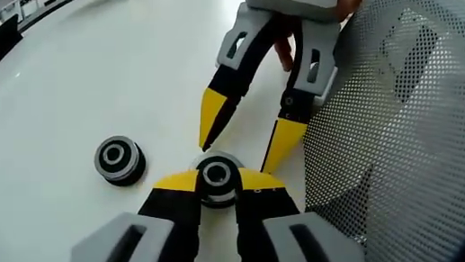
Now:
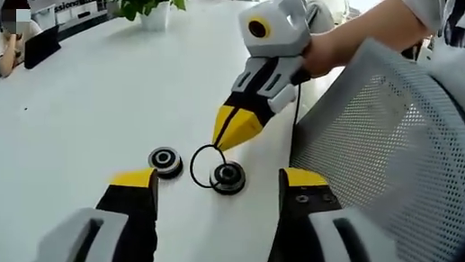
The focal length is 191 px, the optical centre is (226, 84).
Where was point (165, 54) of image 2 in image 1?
[126, 19]
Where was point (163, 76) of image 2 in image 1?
[122, 43]
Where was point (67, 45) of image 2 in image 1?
[28, 34]
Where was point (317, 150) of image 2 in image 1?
[338, 118]
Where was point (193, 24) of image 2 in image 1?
out of view
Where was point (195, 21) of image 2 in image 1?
out of view
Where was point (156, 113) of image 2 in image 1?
[110, 89]
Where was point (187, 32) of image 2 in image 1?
out of view
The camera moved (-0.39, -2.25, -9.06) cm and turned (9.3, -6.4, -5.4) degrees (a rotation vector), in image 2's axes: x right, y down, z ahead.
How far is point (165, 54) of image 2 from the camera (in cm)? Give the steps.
Same point in image 1: (126, 19)
Lens distortion: too large to triangulate
Depth ~ 55.1 cm
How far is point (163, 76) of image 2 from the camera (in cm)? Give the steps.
Same point in image 1: (122, 43)
Lens distortion: too large to triangulate
Depth ~ 43.4 cm
